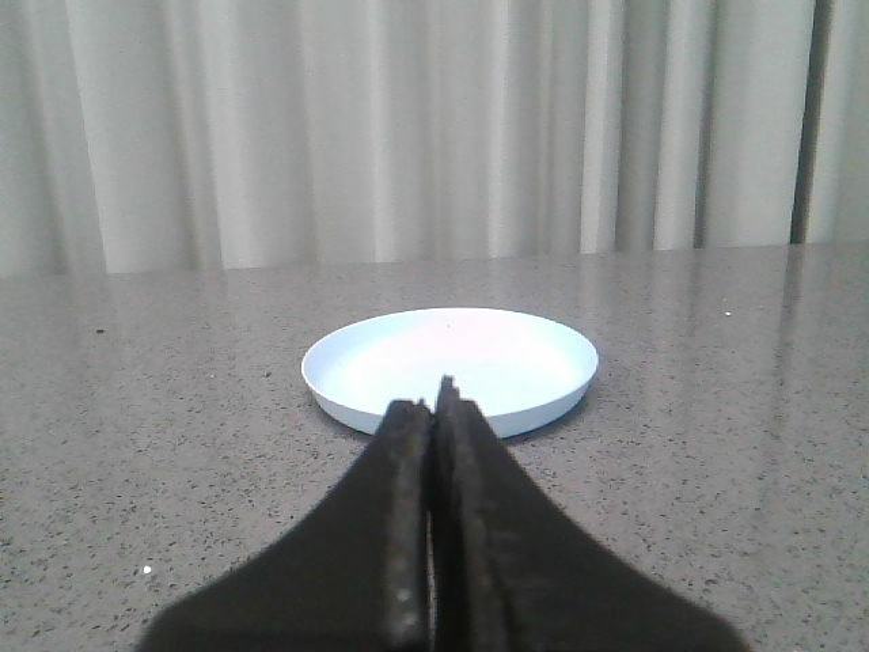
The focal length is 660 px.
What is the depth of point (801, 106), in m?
0.746
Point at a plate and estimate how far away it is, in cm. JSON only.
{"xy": [526, 367], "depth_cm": 45.2}
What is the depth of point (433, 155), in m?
0.758
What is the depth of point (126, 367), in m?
0.478
